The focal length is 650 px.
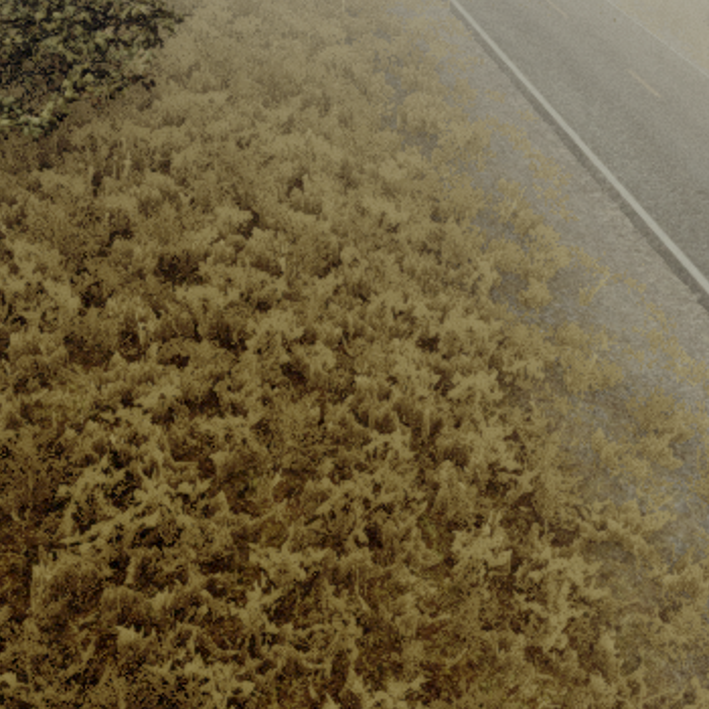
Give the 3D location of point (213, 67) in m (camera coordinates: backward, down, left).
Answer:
(-10.56, -4.67, 2.22)

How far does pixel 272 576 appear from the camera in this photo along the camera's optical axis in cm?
493

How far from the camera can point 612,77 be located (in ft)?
47.1

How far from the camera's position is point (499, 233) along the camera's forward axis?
908 centimetres

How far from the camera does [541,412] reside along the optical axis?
688 cm

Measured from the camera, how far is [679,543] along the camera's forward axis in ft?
19.4

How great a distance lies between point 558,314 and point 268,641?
16.6 ft

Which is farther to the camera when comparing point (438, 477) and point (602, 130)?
point (602, 130)

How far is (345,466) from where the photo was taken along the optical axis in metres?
6.16

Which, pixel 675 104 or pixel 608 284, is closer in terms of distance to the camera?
pixel 608 284

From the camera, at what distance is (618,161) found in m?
11.3

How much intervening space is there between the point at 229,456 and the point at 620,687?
3.59 metres

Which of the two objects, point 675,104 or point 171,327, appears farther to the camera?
point 675,104

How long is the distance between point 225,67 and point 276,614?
8.84 metres

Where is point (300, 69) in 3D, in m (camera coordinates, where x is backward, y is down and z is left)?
(-10.67, -4.77, 0.85)

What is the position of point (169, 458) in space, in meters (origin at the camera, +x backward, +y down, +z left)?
(-5.62, 0.81, 1.45)

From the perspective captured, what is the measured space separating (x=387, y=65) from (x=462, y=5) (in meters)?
5.72

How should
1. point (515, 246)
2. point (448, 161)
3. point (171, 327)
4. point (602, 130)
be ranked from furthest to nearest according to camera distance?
1. point (602, 130)
2. point (448, 161)
3. point (515, 246)
4. point (171, 327)

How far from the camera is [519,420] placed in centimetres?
656

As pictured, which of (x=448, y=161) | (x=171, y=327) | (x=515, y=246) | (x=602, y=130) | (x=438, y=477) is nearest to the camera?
(x=438, y=477)

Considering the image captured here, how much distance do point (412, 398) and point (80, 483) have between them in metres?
2.90

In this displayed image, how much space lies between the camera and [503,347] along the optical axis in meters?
7.52

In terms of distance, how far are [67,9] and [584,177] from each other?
8.07 meters
